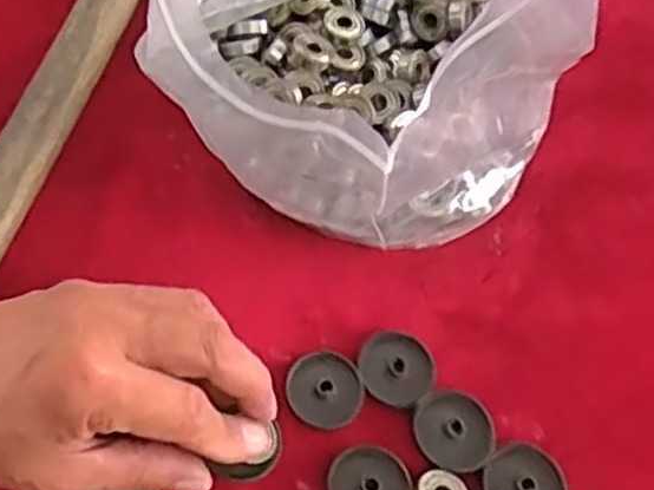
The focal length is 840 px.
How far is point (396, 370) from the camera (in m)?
0.365
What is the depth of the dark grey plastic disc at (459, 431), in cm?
35.2
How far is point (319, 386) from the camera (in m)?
0.355
